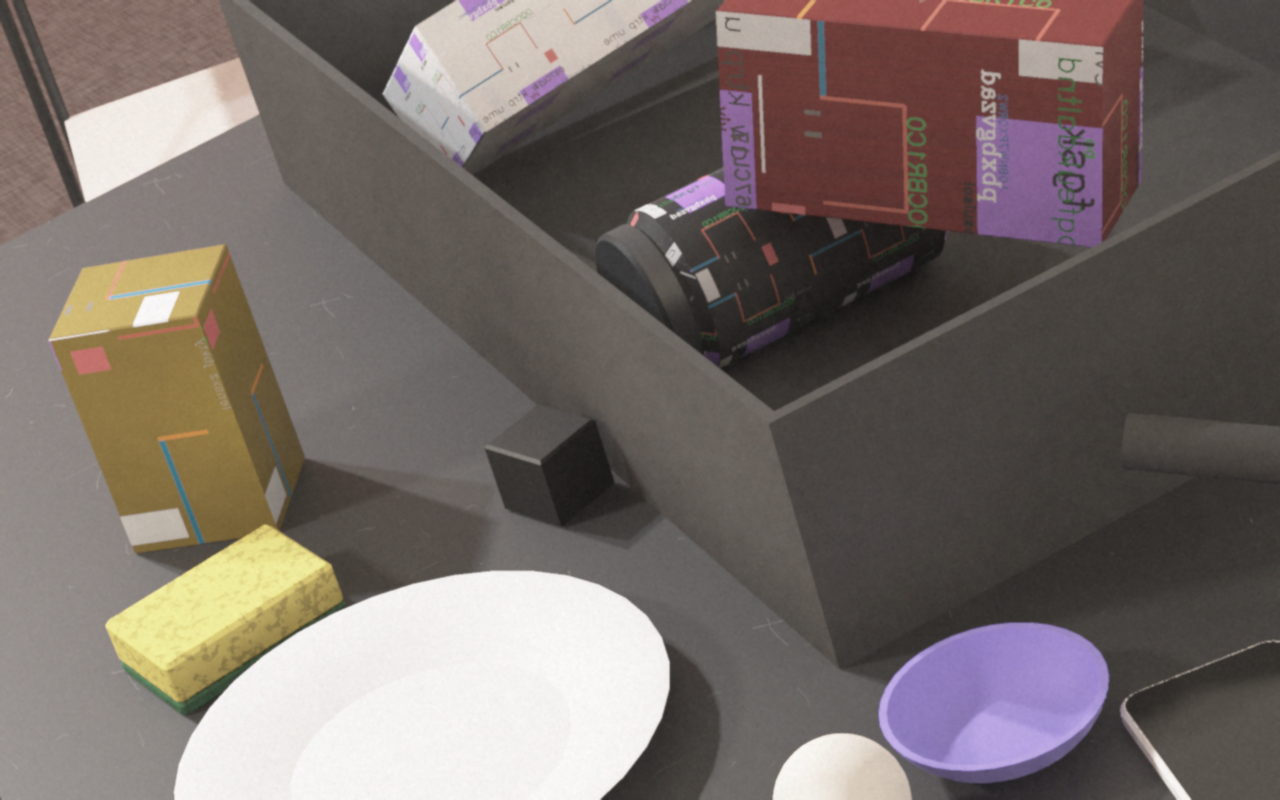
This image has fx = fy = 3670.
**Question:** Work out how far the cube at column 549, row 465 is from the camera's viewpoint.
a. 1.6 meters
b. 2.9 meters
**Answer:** a

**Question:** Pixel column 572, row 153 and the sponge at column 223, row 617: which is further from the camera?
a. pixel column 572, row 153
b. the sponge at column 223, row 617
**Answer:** a

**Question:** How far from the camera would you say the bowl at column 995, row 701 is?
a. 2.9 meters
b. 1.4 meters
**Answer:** b

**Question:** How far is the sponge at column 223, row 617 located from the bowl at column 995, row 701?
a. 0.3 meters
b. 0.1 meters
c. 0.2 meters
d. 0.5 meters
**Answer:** a

